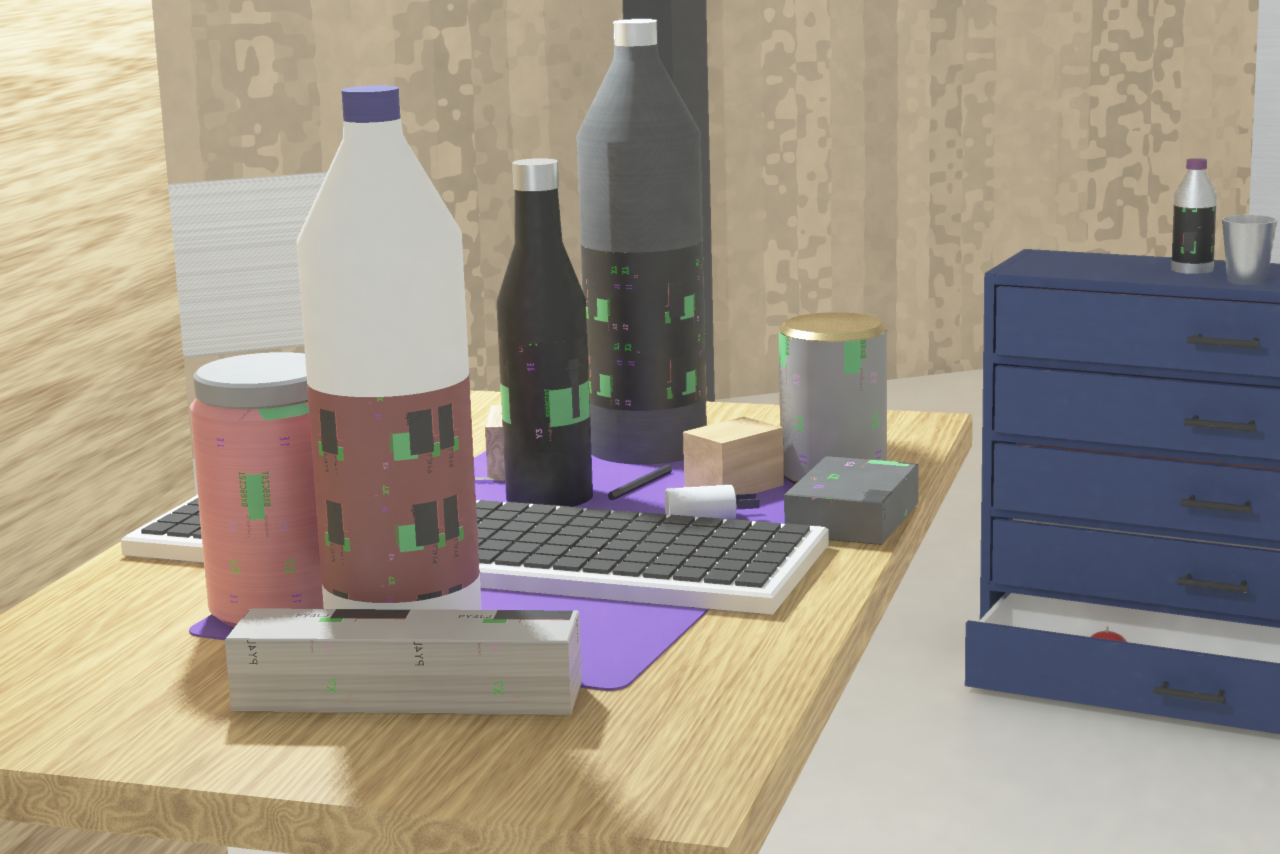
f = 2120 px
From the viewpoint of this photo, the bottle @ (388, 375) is 4 feet away.
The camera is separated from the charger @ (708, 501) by 5 feet.
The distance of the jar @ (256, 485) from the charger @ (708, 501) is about 1 foot.
